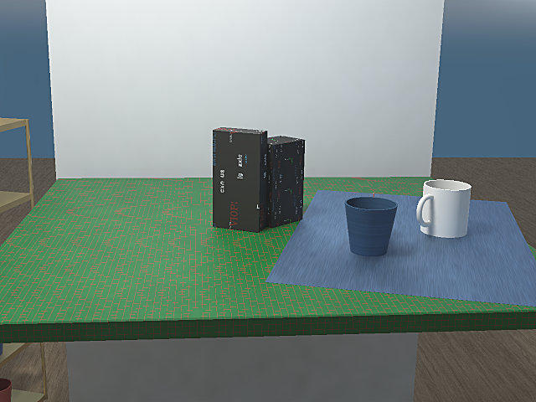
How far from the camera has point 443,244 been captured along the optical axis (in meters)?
1.260

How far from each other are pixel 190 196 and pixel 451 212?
0.581 m

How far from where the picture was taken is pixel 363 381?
6.487ft

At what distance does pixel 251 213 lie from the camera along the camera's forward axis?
51.39 inches

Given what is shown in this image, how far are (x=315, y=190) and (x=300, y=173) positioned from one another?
0.279 meters

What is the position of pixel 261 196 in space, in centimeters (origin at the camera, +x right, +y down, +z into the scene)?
(-1.2, -0.9, 130.3)

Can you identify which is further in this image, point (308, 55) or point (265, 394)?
point (265, 394)

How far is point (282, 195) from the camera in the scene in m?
1.344

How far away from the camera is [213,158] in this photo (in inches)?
51.47

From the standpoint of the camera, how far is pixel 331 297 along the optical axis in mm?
1013

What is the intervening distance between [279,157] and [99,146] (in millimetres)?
611

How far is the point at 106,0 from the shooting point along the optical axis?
1.655 m

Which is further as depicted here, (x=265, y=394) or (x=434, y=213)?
(x=265, y=394)

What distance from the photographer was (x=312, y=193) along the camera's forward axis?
5.282 feet

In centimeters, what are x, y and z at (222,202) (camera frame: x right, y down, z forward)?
(-8.6, 0.2, 132.2)

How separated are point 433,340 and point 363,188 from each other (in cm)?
111.7

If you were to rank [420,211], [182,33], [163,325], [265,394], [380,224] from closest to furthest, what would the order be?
[163,325] → [380,224] → [420,211] → [182,33] → [265,394]
